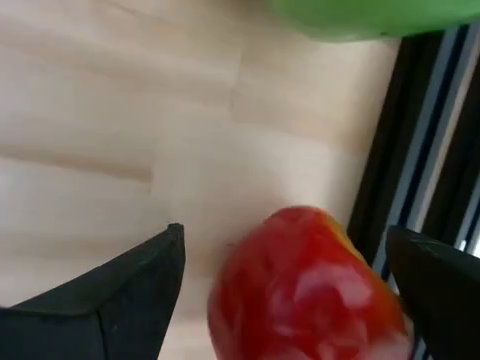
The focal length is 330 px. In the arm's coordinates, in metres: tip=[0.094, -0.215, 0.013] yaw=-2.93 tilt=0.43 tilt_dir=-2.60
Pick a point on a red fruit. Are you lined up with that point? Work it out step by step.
Red fruit: at (304, 290)
Spot straight below the gripper: (292, 236)
Error right in the picture ≈ -0.008 m, after correcting for the viewing angle (in raw pixels, the point is right of the landing spot)
Error up in the picture ≈ -0.007 m
Picture right, in the arm's axes = (cos(yaw), sin(yaw)) = (cos(-2.93), sin(-2.93)) = (-0.978, -0.210)
Picture up, in the arm's axes = (-sin(yaw), cos(yaw)) = (0.210, -0.978)
Move = error right × picture right + error up × picture up = -0.008 × (-0.978, -0.210) + (-0.007) × (0.210, -0.978) = (0.006, 0.009) m
Goal = tip + move = (0.094, -0.215) + (0.006, 0.009) = (0.100, -0.206) m
Distance to move = √(0.006² + 0.009²) = 0.011 m
Lined up (within 0.02 m)? 0.011 < 0.02, so yes
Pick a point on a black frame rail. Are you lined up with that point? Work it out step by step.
Black frame rail: at (413, 150)
Spot straight below the gripper: (292, 236)
Error right in the picture ≈ 0.057 m
Error up in the picture ≈ 0.026 m
Picture right, in the arm's axes = (cos(yaw), sin(yaw)) = (cos(-2.93), sin(-2.93)) = (-0.978, -0.210)
Picture up, in the arm's axes = (-sin(yaw), cos(yaw)) = (0.210, -0.978)
Move = error right × picture right + error up × picture up = 0.057 × (-0.978, -0.210) + 0.026 × (0.210, -0.978) = (-0.050, -0.037) m
Goal = tip + move = (0.094, -0.215) + (-0.050, -0.037) = (0.044, -0.252) m
Distance to move = √((-0.050)² + (-0.037)²) = 0.062 m
Lined up (within 0.02 m)? 0.062 ≥ 0.02, so no
